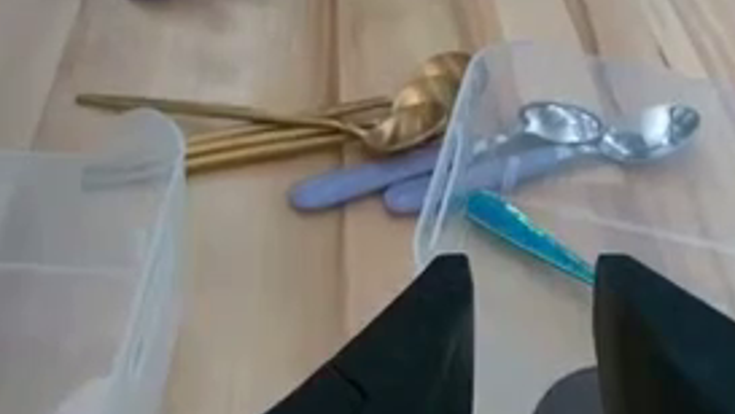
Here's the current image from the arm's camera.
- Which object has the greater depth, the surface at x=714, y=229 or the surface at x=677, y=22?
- the surface at x=677, y=22
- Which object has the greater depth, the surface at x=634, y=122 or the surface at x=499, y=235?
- the surface at x=634, y=122
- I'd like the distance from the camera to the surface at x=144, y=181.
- ~15.7 inches
